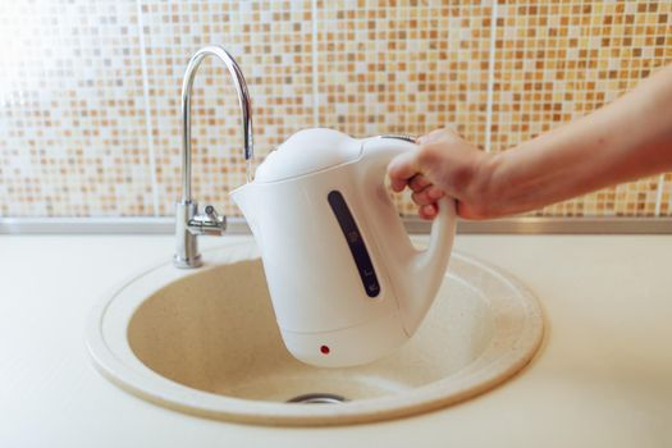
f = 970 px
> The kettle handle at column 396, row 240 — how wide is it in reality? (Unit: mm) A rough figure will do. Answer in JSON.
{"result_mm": 82}
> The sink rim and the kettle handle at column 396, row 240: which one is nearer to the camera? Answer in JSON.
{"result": "sink rim"}
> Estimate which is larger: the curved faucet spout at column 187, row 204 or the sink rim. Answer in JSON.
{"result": "sink rim"}
